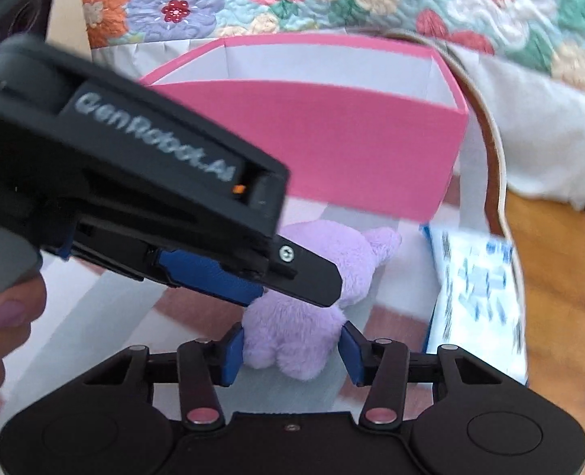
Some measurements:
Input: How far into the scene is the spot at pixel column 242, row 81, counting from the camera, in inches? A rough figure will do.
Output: 8 inches.
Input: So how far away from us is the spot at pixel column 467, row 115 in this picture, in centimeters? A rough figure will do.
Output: 16 centimeters.
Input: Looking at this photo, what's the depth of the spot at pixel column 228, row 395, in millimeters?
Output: 150 millimeters.
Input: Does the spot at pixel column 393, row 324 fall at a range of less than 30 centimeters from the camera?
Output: Yes.
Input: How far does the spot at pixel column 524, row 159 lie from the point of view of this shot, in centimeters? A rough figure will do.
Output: 28 centimeters.
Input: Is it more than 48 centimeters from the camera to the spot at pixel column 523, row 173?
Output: No.
